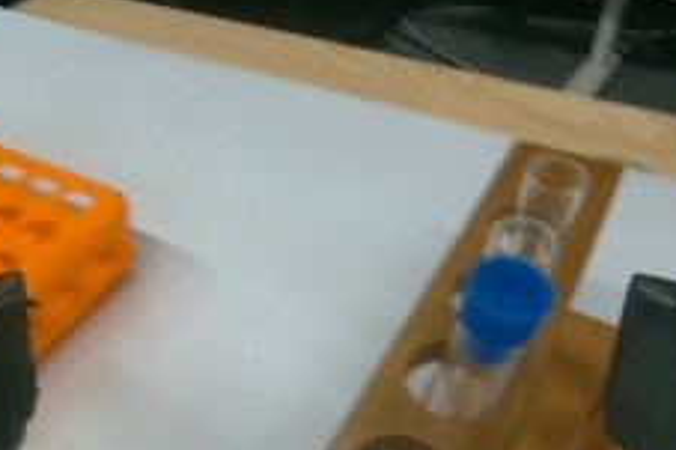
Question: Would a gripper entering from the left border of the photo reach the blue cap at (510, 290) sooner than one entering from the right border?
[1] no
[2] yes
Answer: 1

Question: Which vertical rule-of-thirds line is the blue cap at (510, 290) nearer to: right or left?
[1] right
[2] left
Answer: 1

